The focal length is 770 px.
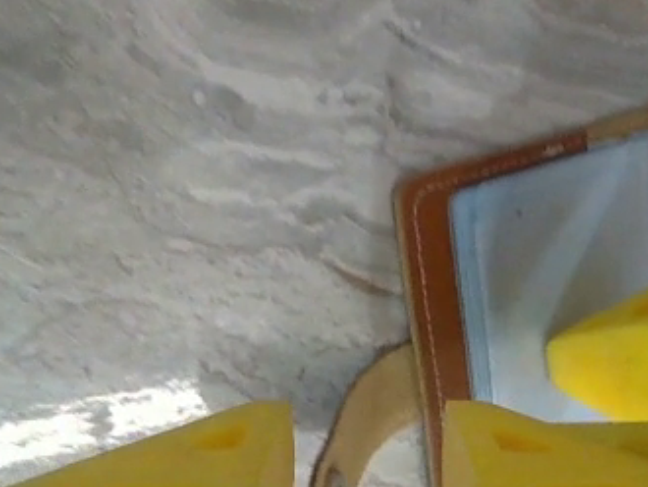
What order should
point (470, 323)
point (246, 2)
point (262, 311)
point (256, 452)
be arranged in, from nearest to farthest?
point (256, 452) < point (246, 2) < point (262, 311) < point (470, 323)

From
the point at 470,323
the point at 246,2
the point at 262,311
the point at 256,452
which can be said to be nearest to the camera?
the point at 256,452

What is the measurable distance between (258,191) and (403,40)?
48 mm

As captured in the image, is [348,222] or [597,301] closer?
[348,222]

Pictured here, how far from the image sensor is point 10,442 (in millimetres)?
157

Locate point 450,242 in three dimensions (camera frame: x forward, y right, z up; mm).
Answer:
(186, 31, 0)

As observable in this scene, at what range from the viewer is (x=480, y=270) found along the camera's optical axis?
192 mm

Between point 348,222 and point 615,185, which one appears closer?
point 348,222

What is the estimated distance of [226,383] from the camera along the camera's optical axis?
0.570 feet

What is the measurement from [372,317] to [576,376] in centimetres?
5.8

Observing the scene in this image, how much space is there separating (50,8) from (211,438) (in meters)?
0.09

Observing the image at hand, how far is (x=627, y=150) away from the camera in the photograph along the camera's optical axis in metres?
0.20

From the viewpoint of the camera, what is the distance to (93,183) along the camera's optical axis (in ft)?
0.49

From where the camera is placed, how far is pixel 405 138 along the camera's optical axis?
0.18 m

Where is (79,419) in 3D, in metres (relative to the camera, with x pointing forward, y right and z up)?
(0.161, -0.049, -0.035)

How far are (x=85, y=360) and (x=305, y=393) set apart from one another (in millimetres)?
51

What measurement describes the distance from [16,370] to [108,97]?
55 mm

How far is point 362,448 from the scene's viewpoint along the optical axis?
7.56 inches

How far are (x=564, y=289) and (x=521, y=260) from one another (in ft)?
0.06

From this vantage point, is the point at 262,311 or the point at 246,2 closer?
the point at 246,2

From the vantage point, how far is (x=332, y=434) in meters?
0.19

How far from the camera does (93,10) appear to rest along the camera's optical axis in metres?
0.14

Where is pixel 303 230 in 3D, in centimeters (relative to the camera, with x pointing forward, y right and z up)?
(17.2, -0.4, 0.3)
